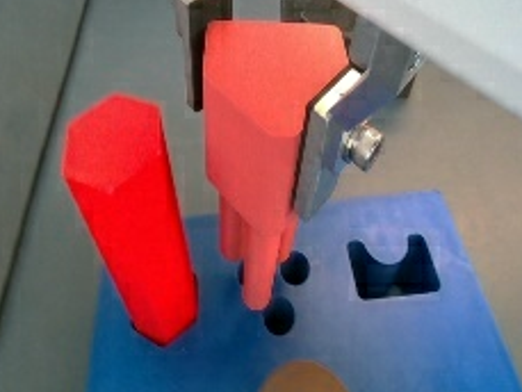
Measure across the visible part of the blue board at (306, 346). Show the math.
True size ~ 22.9 cm
Opposite edges: (94, 346), (504, 346)
Size in the image = 504 - 94 = 410 px
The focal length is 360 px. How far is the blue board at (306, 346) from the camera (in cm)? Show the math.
Distance from the camera = focal length * true size / size in the image = 360 * 22.9 / 410 = 20.1 cm
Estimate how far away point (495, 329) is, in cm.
19.8
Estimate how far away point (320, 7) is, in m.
0.401
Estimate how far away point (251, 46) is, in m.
0.137
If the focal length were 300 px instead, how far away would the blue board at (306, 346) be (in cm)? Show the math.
Distance from the camera = focal length * true size / size in the image = 300 * 22.9 / 410 = 16.8 cm
